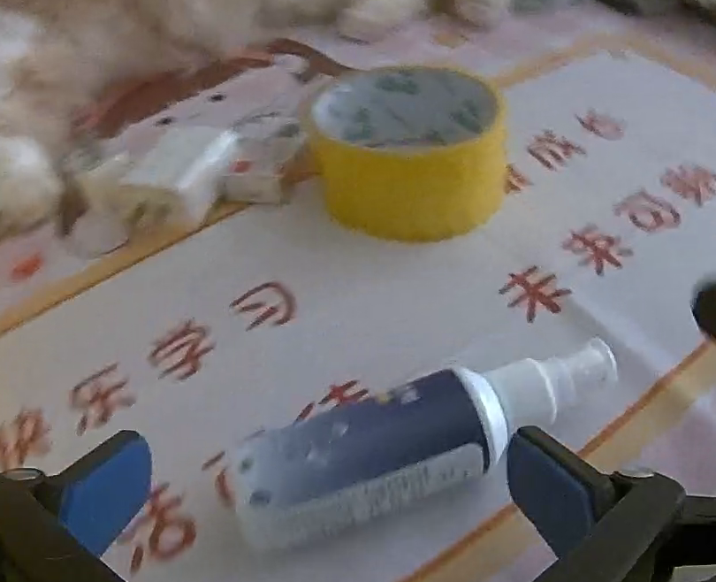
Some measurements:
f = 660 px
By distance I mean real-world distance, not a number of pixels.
distance from the spot at pixel x=316, y=148 to the spot at pixel x=162, y=22	21.1 centimetres
the spot at pixel x=207, y=485 distance from viewpoint	20.4 centimetres
nearer to lens (the spot at pixel x=316, y=148 / the spot at pixel x=432, y=499)	the spot at pixel x=432, y=499
depth to the spot at pixel x=5, y=243	31.7 centimetres
